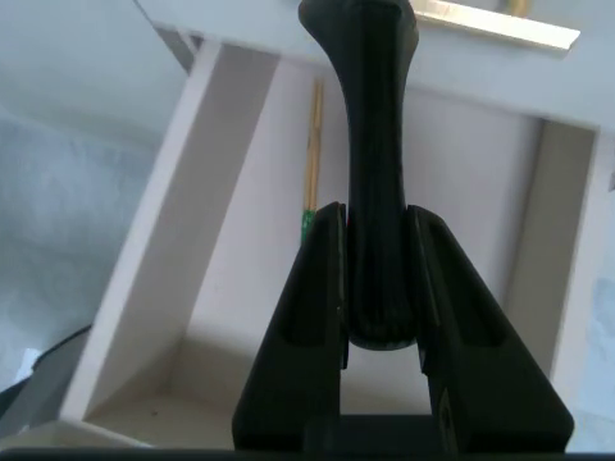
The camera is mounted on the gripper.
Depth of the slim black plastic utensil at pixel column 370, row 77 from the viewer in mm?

140

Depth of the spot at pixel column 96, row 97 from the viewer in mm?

573

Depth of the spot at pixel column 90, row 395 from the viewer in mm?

321

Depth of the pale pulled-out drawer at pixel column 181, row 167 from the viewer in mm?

358

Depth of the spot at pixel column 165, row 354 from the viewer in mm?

427

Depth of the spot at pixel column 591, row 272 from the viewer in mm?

314

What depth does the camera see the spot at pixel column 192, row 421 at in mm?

395

